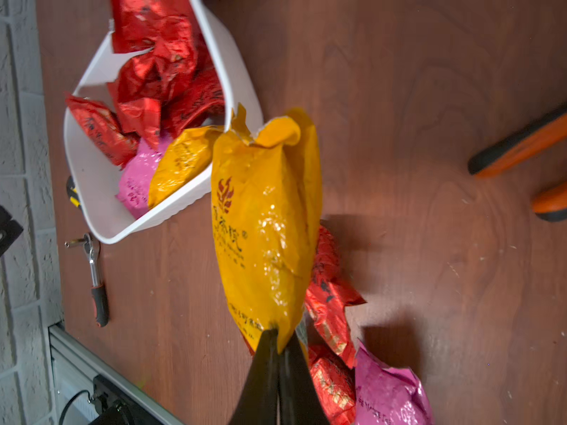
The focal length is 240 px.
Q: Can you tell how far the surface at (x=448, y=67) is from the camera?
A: It's about 158 millimetres away.
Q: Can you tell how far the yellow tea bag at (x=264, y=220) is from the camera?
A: It's about 80 millimetres away.
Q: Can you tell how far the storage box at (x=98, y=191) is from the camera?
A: It's about 288 millimetres away.
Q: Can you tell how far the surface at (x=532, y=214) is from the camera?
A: It's about 147 millimetres away.
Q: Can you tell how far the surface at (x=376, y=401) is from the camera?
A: It's about 167 millimetres away.
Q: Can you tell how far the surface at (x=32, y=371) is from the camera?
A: It's about 533 millimetres away.
